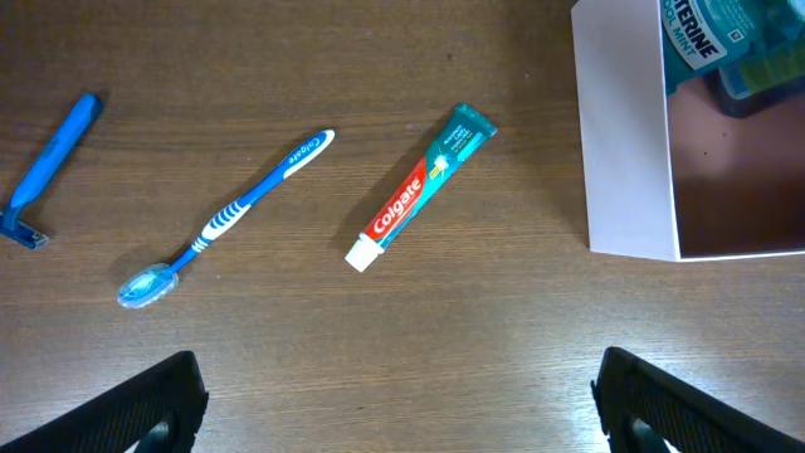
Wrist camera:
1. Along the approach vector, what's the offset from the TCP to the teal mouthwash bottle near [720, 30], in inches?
about 6.5 in
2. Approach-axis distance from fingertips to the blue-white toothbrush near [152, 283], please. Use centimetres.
about 16.3 cm
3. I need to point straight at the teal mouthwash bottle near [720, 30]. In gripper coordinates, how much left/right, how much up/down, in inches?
right: 6.6 in and up: 2.8 in
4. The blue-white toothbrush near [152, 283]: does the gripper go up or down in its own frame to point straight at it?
down
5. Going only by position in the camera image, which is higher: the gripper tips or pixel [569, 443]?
the gripper tips
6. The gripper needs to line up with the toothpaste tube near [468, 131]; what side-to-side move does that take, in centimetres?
right: 4.8 cm
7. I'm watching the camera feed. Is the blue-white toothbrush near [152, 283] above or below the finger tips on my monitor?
above
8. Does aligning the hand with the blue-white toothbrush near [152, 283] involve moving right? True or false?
false
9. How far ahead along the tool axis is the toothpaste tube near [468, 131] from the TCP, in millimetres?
about 229 mm
